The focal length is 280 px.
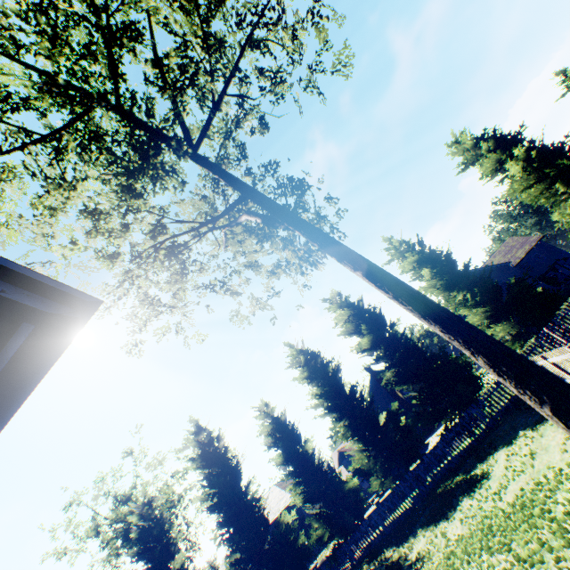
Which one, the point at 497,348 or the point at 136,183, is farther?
the point at 136,183

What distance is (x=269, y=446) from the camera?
20.1 metres

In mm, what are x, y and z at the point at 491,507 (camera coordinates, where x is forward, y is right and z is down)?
(7793, 5638, 6076)

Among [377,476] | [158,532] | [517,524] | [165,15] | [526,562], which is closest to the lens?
[526,562]

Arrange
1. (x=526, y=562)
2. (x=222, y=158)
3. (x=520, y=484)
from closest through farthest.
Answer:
(x=526, y=562) → (x=520, y=484) → (x=222, y=158)

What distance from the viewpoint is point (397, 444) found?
54.8 feet

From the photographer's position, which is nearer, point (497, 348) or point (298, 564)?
point (497, 348)

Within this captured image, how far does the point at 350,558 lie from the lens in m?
15.7

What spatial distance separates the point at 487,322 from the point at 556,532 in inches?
639

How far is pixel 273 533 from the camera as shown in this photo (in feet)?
58.7

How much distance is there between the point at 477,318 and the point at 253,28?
19.0 metres

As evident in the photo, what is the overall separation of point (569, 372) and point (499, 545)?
5.59 meters

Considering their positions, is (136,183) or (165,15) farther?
(136,183)

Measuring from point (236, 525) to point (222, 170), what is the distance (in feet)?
68.7

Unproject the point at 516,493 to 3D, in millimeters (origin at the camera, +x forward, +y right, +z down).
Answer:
(7336, 5949, 5376)

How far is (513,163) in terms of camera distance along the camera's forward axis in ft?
64.6

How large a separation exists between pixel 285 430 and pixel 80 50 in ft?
74.0

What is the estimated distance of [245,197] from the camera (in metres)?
9.85

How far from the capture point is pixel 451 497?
1111 cm

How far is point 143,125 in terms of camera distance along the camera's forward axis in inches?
394

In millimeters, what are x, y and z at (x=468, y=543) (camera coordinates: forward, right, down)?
(7117, 4571, 6461)

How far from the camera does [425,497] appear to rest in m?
14.2

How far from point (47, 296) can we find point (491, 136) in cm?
2676
